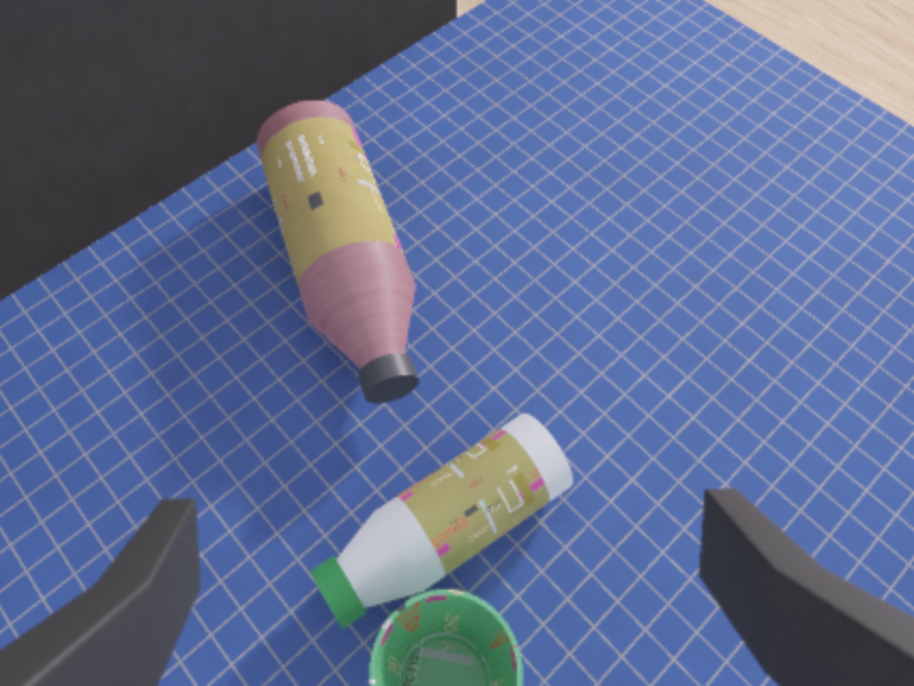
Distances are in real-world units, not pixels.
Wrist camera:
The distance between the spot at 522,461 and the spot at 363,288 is 120 millimetres.
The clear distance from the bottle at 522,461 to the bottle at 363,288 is 44 millimetres.
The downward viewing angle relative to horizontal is 63 degrees.
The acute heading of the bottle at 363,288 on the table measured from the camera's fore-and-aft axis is 22 degrees.
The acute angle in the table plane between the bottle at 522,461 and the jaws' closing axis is 32 degrees.
